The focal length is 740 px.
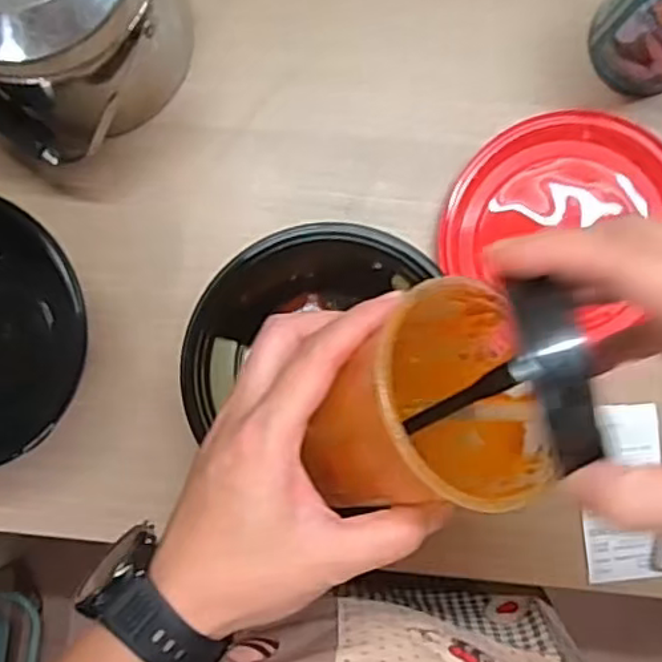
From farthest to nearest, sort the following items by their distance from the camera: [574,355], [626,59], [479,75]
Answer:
[479,75], [626,59], [574,355]

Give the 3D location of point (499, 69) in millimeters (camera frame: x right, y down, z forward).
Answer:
(112, -174, 537)

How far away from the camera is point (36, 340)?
1.688 feet

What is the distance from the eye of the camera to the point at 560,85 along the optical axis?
535mm

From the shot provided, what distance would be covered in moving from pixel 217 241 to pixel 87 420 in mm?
154

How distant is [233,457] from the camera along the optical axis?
286mm

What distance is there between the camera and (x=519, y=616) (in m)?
0.560

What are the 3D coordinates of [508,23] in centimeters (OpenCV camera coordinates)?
(11.6, -20.3, 53.4)

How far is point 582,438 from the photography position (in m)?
0.247

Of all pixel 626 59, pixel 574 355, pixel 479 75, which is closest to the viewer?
pixel 574 355

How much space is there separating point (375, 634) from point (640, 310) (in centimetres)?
28.3

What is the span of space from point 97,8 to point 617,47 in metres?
0.307

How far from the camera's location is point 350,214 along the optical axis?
1.731 ft

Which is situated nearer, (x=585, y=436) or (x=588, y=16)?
(x=585, y=436)

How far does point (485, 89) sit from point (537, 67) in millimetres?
36

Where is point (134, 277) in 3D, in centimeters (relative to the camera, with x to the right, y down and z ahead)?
(-13.6, -3.5, 50.6)

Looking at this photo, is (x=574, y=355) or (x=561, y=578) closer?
(x=574, y=355)

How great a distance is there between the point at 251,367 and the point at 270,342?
0.044 feet

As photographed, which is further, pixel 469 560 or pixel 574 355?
pixel 469 560

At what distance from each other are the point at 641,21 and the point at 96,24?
0.982 feet

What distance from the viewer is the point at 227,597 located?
281mm

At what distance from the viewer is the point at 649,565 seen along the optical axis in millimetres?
514

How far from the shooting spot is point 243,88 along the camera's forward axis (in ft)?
1.741
